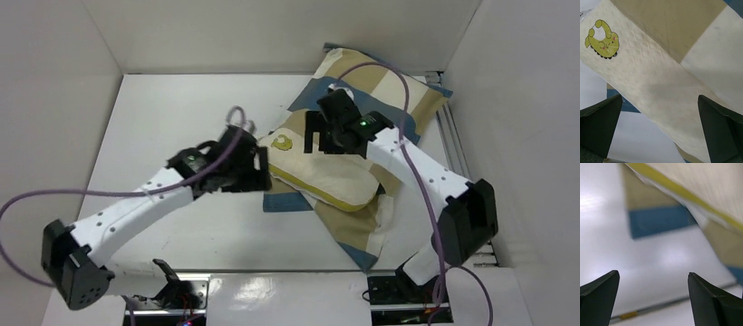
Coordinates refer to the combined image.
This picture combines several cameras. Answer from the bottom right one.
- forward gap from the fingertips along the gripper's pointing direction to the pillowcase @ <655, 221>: 6 inches.
